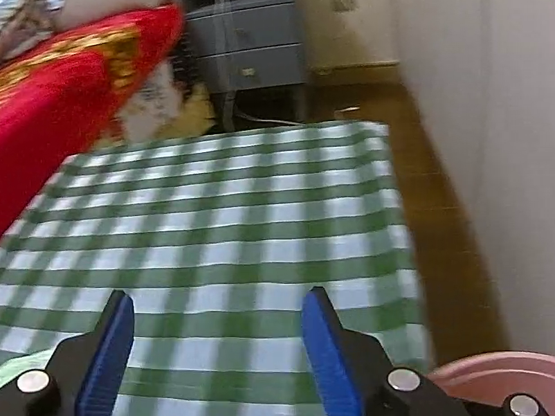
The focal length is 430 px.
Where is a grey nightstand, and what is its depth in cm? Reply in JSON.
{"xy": [246, 25], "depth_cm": 113.6}
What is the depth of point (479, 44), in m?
0.551
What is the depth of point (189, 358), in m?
0.307
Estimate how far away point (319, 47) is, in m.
1.463
